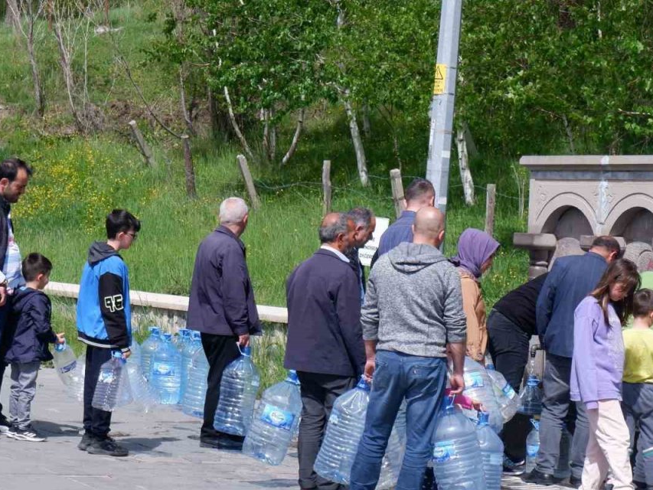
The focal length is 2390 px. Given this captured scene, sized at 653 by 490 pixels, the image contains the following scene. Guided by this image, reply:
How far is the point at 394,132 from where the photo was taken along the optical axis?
180 feet

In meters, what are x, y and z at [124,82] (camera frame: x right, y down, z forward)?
(-5.94, -4.78, 70.30)

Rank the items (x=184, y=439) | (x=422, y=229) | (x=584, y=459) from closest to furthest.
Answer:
(x=422, y=229)
(x=584, y=459)
(x=184, y=439)

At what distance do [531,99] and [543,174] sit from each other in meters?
17.2

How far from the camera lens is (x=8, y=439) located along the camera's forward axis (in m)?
17.0

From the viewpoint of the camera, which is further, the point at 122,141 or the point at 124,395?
the point at 122,141

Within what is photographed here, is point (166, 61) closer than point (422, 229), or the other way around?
point (422, 229)

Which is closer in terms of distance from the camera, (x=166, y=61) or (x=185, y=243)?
(x=185, y=243)

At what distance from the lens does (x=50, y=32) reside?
242 feet

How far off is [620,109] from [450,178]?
15.1m

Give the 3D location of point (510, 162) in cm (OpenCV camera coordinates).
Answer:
(391, -175, 5073)

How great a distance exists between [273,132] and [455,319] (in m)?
42.3

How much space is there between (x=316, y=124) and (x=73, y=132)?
6.40 metres

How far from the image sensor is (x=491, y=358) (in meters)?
17.9

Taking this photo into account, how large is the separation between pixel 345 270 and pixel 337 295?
16 cm

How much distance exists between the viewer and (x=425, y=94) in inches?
1612

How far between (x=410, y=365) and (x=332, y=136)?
48040 mm

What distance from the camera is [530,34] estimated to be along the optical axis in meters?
38.7

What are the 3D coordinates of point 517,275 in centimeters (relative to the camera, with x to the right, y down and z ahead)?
(247, 39, 3074)

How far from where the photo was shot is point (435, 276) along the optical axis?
40.7ft

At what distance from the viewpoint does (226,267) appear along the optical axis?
17071 millimetres

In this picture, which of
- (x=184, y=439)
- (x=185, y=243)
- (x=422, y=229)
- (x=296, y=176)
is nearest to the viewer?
(x=422, y=229)

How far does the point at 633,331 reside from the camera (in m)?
14.7
